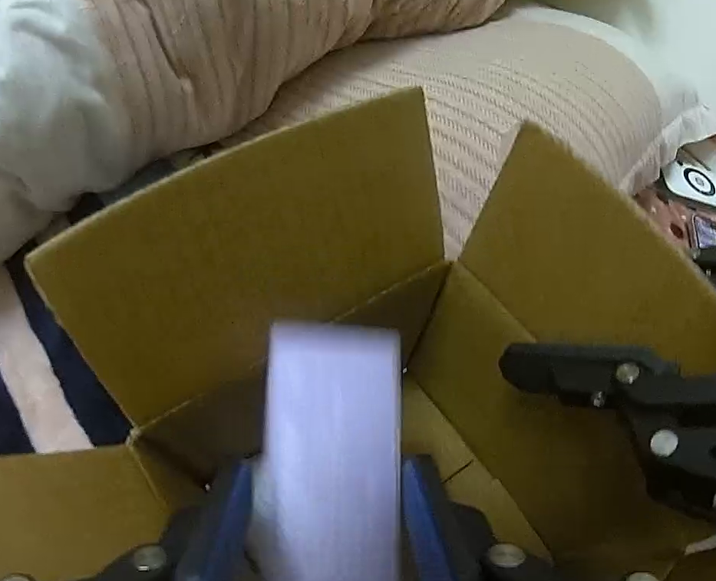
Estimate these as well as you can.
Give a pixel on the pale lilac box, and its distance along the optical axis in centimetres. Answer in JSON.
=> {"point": [334, 480], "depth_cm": 11}
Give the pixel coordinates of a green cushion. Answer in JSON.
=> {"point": null}
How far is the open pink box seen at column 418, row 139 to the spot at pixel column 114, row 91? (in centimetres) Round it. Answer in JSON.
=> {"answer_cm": null}
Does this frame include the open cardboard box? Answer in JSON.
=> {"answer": true}
